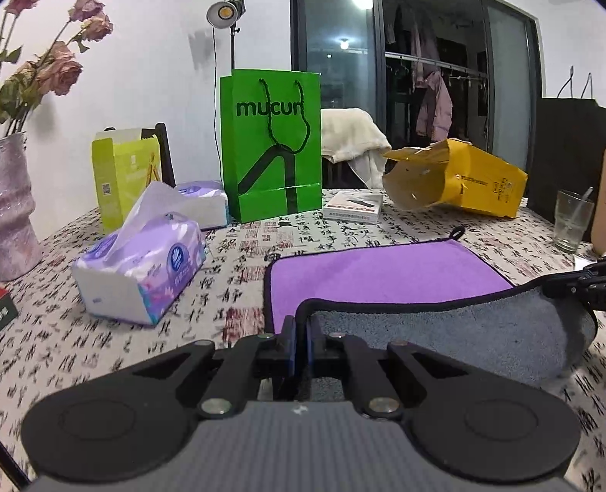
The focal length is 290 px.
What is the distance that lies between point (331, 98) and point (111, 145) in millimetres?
1866

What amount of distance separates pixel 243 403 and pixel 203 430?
0.043 ft

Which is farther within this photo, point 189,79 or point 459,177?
point 189,79

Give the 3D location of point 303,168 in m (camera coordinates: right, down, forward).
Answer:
(0.000, -0.145, 0.521)

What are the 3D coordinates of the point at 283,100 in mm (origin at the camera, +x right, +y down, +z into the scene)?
(-33, -254, 453)

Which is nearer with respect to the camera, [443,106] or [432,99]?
[443,106]

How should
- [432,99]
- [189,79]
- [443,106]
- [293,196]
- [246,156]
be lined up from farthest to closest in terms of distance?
[432,99] → [443,106] → [189,79] → [293,196] → [246,156]

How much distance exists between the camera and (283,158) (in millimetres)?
496

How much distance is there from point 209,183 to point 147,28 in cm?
98.3

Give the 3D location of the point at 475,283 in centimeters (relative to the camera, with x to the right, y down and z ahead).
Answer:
(20.1, 4.3, 28.9)

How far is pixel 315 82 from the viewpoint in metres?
0.468

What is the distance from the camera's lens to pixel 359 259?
351 mm

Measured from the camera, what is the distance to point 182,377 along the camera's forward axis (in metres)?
0.067

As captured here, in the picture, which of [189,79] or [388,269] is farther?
[189,79]

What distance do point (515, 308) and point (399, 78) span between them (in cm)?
330.7

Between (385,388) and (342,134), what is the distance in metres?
1.408

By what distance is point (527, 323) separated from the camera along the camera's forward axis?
0.204 metres

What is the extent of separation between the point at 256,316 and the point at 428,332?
0.154 meters

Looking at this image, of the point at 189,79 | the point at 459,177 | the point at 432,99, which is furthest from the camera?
the point at 432,99

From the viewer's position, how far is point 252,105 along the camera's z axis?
17.05 inches

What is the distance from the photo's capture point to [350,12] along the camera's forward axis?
1.597 metres

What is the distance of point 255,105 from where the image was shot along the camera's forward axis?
0.435 metres

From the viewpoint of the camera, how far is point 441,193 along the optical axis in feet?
1.326
